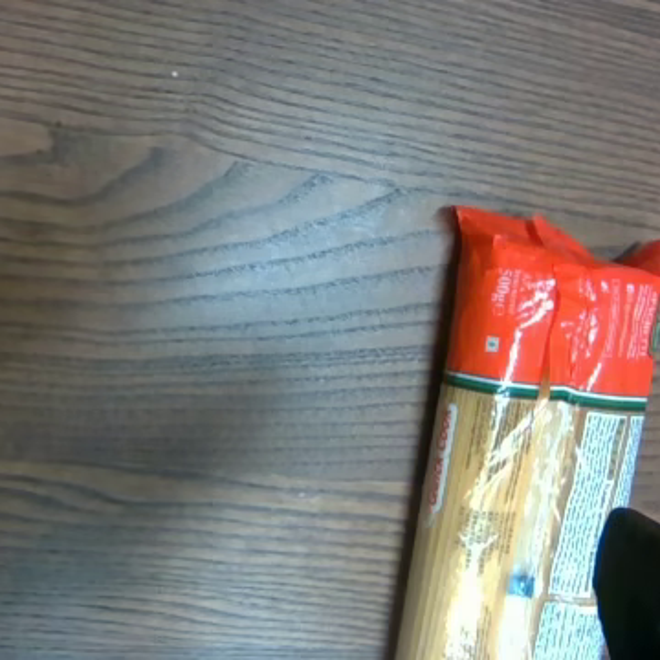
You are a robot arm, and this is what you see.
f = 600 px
Laterally, the package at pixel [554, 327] lies away from the gripper tips by 10.5 cm right.
The axial distance from the jaws to the package is 12.8 cm.
Distance from the fingertips to the white printed label at pixel [587, 510]: 18.3 cm.
